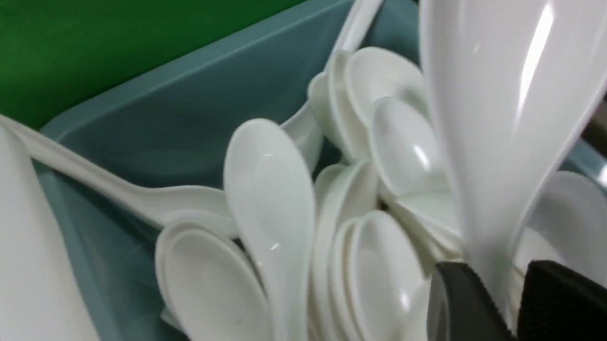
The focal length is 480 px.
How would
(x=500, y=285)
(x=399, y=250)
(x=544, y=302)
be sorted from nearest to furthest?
1. (x=544, y=302)
2. (x=500, y=285)
3. (x=399, y=250)

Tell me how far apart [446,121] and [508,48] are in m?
0.02

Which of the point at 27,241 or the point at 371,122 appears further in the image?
the point at 371,122

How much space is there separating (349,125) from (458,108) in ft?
0.31

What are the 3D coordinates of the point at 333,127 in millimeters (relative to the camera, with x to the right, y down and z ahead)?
(14, -20, 224)

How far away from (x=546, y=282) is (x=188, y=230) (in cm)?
13.5

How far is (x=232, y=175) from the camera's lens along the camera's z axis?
0.20 meters

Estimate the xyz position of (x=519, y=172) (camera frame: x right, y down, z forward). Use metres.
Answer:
(0.056, 0.000, 0.126)

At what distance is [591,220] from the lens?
201 mm

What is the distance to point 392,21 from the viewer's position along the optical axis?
0.26 meters

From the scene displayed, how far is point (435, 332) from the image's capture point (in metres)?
0.11

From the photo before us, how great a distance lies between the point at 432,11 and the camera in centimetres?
12.6

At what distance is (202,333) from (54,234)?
0.07 meters

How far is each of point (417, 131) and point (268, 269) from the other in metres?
0.09

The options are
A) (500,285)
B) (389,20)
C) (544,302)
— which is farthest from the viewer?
(389,20)

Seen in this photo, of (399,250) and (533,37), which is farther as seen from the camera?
(399,250)

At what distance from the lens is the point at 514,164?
0.413 ft

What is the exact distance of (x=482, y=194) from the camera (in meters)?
0.13

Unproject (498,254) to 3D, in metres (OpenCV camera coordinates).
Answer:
(0.051, 0.022, 0.126)

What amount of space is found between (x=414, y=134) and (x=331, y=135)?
4.0 centimetres

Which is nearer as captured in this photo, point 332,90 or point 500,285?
point 500,285

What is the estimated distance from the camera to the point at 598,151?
8.72 inches

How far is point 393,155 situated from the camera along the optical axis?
20.2 cm
